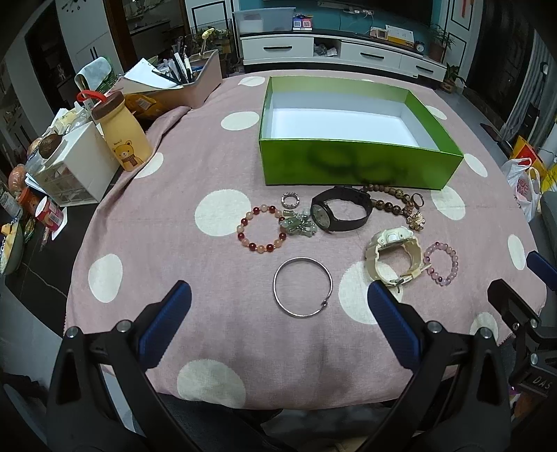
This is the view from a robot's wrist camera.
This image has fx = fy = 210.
Input: Farther one, the spot at <161, 223> or the spot at <391, 71>? Return JSON.
Output: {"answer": "spot at <391, 71>"}
Input: Could you estimate how far the spot at <287, 203> is from the camera (millimeters)? Return JSON.
Output: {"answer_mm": 258}
Input: So how far away from us is the spot at <100, 155> in this picture (millimeters)? Return JSON.
Output: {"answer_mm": 270}
Input: Which of these is closer to the viewer: the spot at <221, 96> or the spot at <352, 67>? Return JSON.
Output: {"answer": "spot at <221, 96>"}
Input: Distance of the spot at <208, 373> from the lens (millimeters)? Return JSON.
Output: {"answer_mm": 158}
